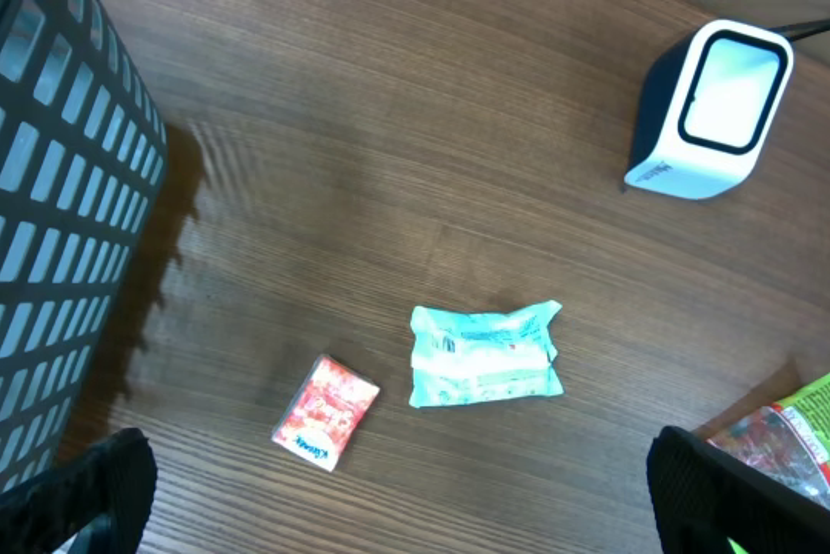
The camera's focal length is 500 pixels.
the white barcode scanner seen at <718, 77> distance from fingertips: 16.6 inches.
